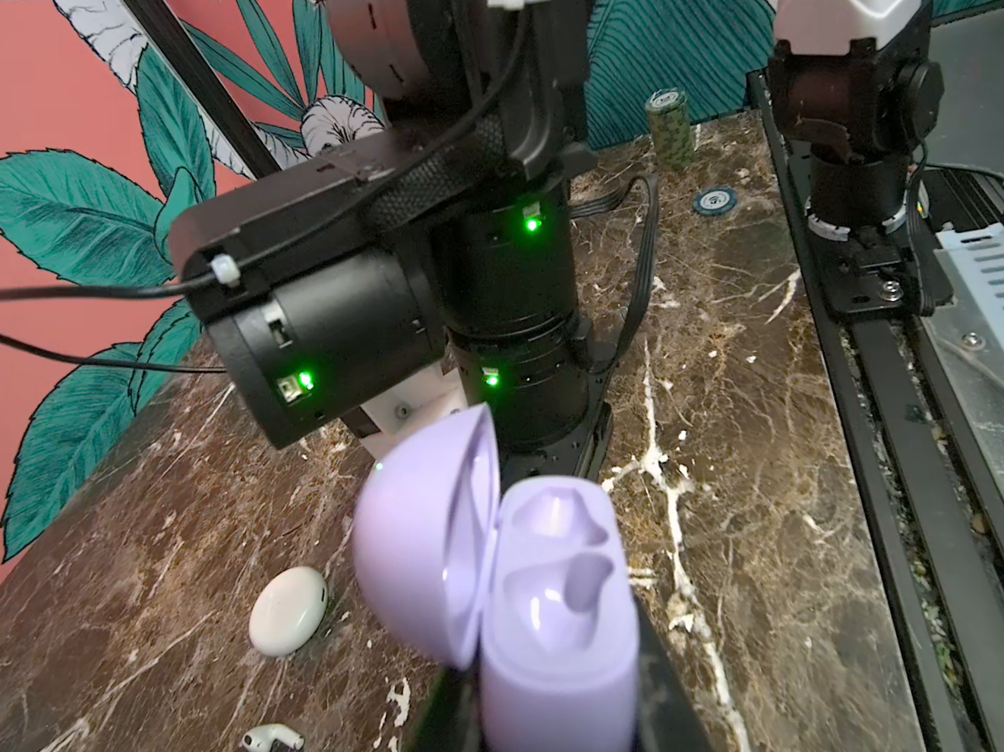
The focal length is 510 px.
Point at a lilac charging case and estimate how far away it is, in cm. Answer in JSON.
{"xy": [495, 580], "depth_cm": 6.8}
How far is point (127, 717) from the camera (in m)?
0.334
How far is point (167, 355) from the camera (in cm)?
66.8
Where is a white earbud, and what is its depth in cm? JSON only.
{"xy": [257, 740], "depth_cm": 28.4}
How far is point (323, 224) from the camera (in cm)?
13.5
